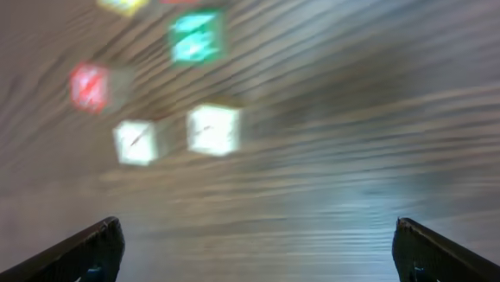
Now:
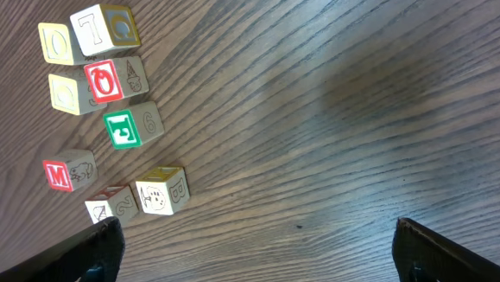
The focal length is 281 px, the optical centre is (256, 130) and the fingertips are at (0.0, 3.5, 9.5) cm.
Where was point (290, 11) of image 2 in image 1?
out of view
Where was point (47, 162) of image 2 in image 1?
[73, 73]
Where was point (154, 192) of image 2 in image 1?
[209, 126]
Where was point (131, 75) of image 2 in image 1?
out of view
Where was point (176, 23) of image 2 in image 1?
out of view
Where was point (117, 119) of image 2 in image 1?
[187, 26]
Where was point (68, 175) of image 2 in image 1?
[97, 93]
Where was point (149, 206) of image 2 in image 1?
[197, 142]
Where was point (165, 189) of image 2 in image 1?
[227, 123]
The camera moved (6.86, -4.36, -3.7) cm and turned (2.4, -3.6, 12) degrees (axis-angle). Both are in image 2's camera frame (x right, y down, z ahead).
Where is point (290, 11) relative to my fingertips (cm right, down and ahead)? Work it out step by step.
Match in image 1: out of view, so can't triangulate
Depth ≈ 17.9 cm
Right of the camera = (x − centre x) × depth / focal length = (290 − 256) × 17.9 / 281 = 2.2 cm
Down from the camera = (y − centre y) × depth / focal length = (11 − 130) × 17.9 / 281 = -7.6 cm
From the fingertips = (right, down, depth) − fingertips = (2.2, -7.6, 17.9) − (0.0, 3.5, 9.5) = (2.2, -11.1, 8.4) cm
Between the fingers? no
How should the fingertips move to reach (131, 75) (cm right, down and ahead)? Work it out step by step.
Match in image 1: out of view, so can't triangulate
Depth ≈ 21.6 cm
Right of the camera = (x − centre x) × depth / focal length = (131 − 256) × 21.6 / 281 = -9.6 cm
Down from the camera = (y − centre y) × depth / focal length = (75 − 130) × 21.6 / 281 = -4.2 cm
From the fingertips = (right, down, depth) − fingertips = (-9.6, -4.2, 21.6) − (0.0, 3.5, 9.5) = (-9.6, -7.7, 12.1) cm
Between the fingers? no
